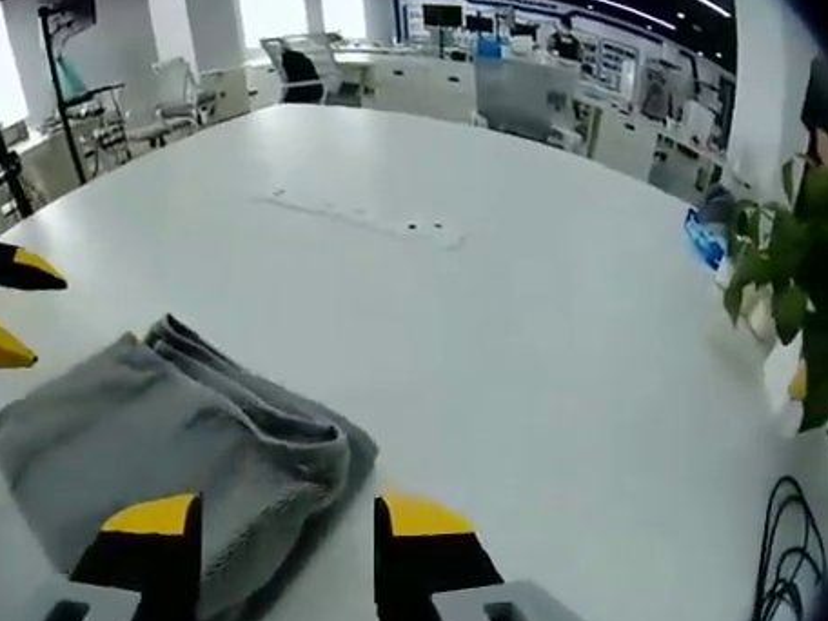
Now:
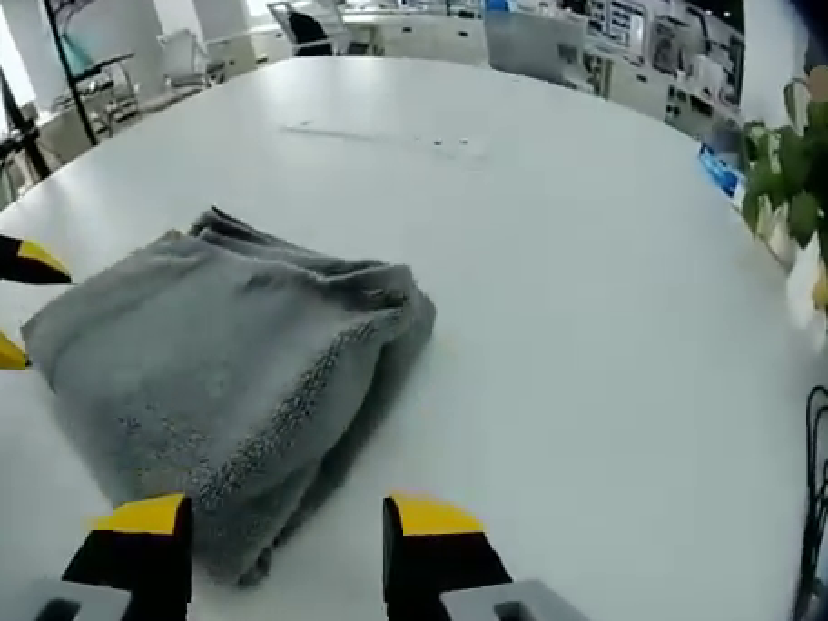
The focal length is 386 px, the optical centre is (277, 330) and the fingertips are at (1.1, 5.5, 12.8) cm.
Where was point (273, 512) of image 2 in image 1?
out of view
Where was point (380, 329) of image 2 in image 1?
[305, 502]
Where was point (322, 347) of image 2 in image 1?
[249, 515]
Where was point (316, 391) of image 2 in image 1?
[242, 553]
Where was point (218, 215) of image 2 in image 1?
[172, 327]
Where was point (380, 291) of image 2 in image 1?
[310, 460]
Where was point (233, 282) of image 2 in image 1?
[179, 414]
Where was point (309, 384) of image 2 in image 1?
[235, 548]
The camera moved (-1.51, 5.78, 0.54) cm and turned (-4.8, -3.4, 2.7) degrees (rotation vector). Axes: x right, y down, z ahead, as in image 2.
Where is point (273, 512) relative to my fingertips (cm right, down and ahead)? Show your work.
Same point in image 1: out of view, so can't triangulate
Depth: about 13.8 cm
Right of the camera: about -0.2 cm
Down from the camera: about 7.1 cm
Offset = (right, down, depth) - fingertips = (-0.2, 7.1, 13.8) - (1.1, 5.5, 12.8) = (-1.3, 1.6, 1.0) cm
Between the fingers? maybe
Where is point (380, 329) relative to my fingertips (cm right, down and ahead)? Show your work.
Same point in image 1: (305, 502)
Lens distortion: too large to triangulate
Depth: about 14.8 cm
Right of the camera: about 4.1 cm
Down from the camera: about 0.0 cm
Offset = (right, down, depth) - fingertips = (4.1, 0.0, 14.8) - (1.1, 5.5, 12.8) = (3.0, -5.5, 2.0) cm
Between the fingers? no
